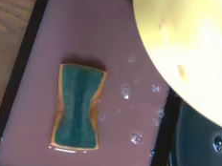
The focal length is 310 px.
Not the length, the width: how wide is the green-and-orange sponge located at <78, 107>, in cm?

4

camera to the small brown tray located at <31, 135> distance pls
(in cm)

35

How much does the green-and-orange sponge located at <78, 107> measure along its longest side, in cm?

9

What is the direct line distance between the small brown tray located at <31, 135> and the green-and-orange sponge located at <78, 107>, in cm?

6

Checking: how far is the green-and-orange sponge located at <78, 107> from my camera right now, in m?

0.34

